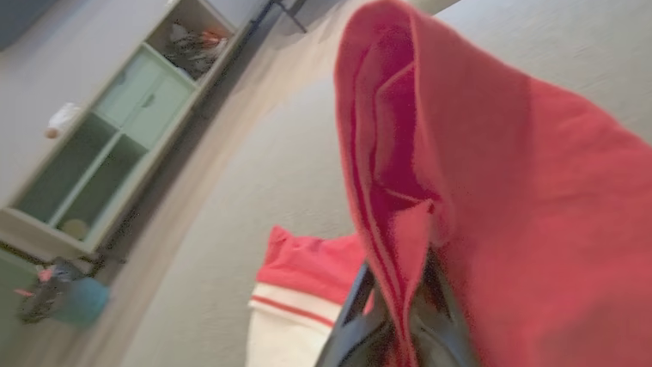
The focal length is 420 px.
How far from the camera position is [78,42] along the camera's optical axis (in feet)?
8.17

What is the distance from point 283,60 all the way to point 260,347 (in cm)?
207.2

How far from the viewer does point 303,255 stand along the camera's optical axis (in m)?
0.27

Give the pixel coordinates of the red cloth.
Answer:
(531, 240)

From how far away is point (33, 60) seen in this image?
2.35m

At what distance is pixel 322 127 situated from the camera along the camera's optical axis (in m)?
0.44

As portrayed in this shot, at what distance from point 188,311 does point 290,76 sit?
1.66 meters

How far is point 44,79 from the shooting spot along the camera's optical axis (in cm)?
237.1

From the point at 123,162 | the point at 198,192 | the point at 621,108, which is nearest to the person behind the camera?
the point at 621,108

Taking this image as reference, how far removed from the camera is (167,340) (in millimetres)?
439

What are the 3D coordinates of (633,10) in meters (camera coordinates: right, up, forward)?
(0.177, 0.100, 0.222)

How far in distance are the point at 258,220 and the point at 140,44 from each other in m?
2.19

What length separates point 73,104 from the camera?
2.35 metres

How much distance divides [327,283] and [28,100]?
8.455 ft

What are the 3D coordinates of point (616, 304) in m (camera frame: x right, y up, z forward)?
(0.083, -0.035, 0.111)

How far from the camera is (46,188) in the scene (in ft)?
7.39

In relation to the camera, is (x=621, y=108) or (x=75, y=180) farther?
(x=75, y=180)

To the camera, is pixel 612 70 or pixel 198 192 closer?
pixel 612 70
